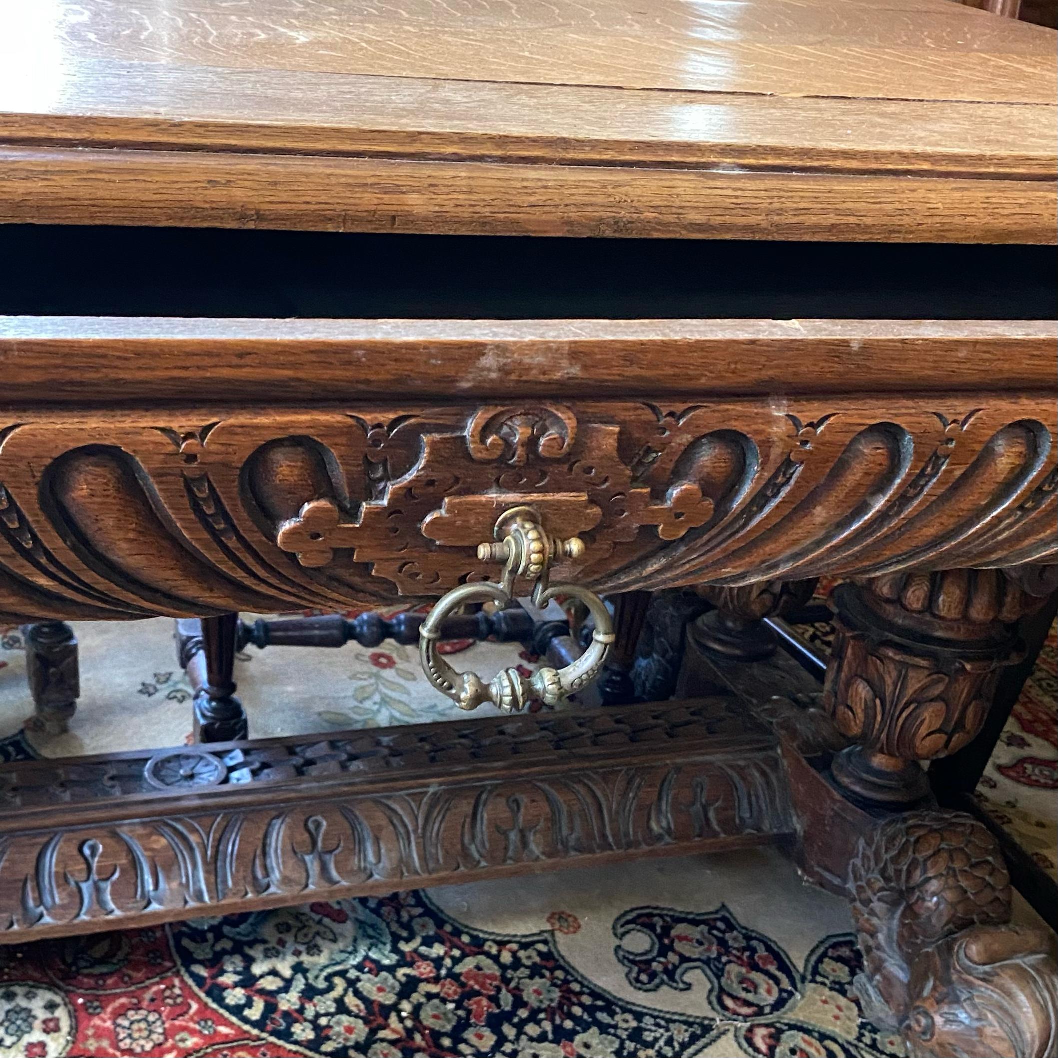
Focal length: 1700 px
(1) For my lab report, what is the width of the brass ring pull handle (millimeters)?
Solution: approx. 85 millimeters
